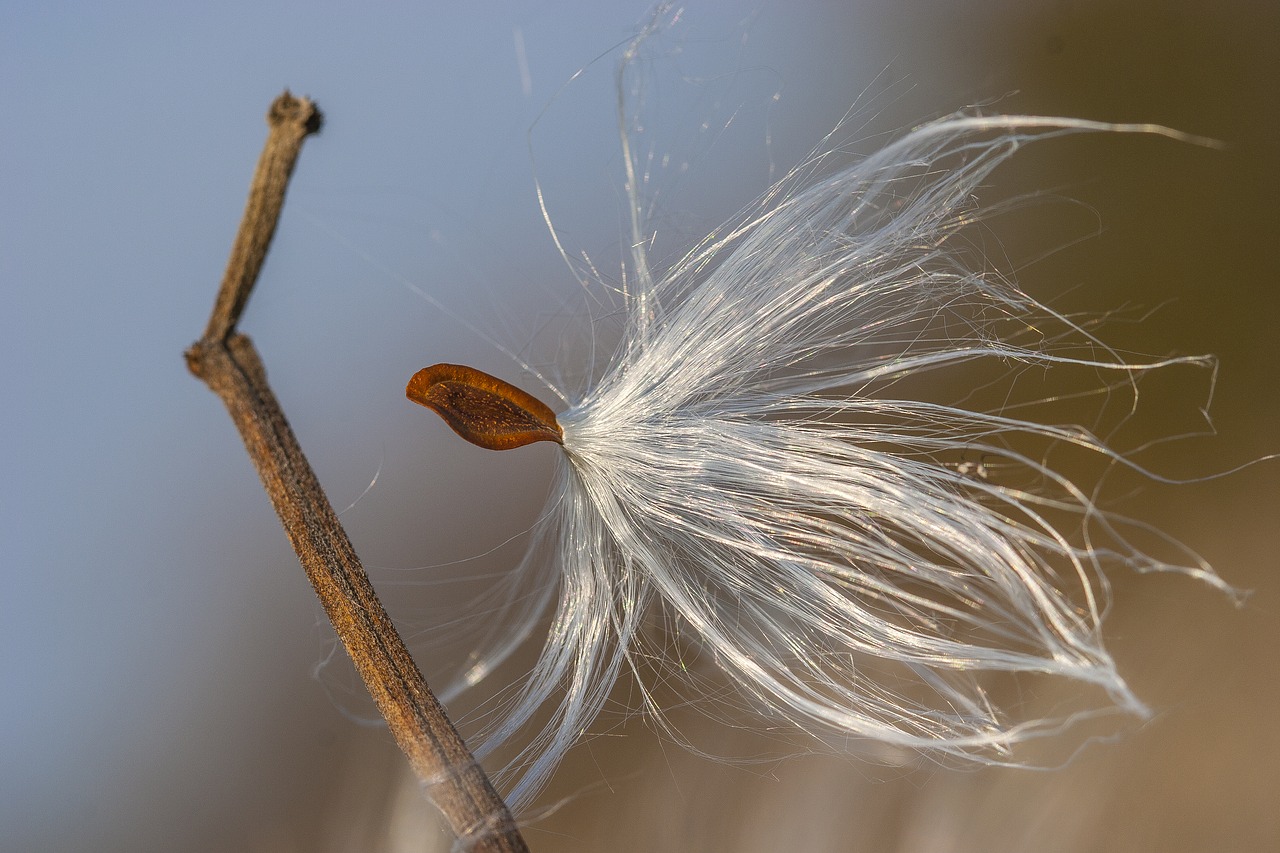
In this image, is the white pappus narrower than 2 cm? Answer yes or no.
no
the brown stem how wide
roughly 0.2 cm
How long does the white pappus measure from end to end?
4.9 cm end to end.
How far into the scene is the brown seed, counting from the camera?
It's 4.4 cm away.
